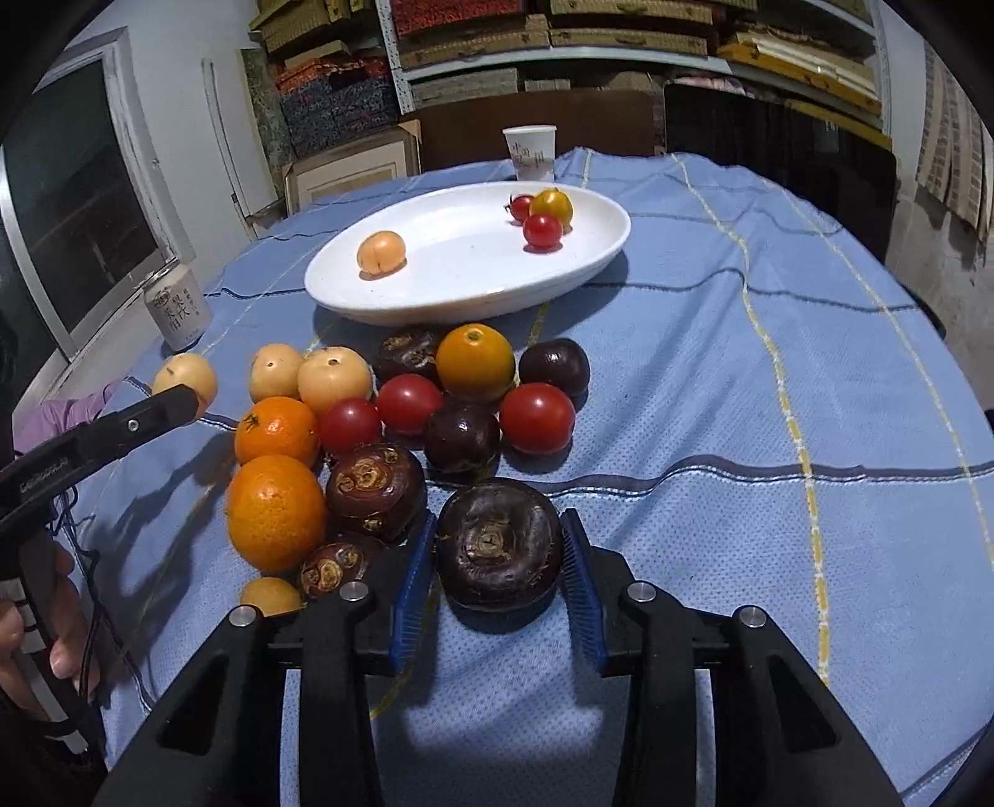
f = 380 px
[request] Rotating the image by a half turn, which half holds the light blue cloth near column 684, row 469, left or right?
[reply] Left.
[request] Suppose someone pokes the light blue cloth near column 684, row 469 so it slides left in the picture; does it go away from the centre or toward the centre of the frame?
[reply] Toward the centre.
